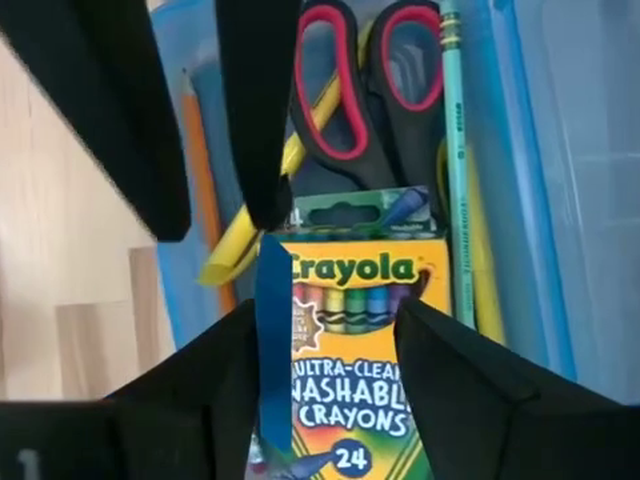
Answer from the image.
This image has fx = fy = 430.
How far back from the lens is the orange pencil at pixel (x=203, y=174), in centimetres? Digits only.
20
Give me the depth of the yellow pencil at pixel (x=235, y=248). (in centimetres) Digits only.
19
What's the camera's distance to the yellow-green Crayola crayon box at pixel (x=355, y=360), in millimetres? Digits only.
164
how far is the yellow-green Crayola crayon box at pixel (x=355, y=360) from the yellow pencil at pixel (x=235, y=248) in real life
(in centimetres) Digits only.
7
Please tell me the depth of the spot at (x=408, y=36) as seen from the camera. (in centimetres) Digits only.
19
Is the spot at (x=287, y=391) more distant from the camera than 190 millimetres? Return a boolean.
False
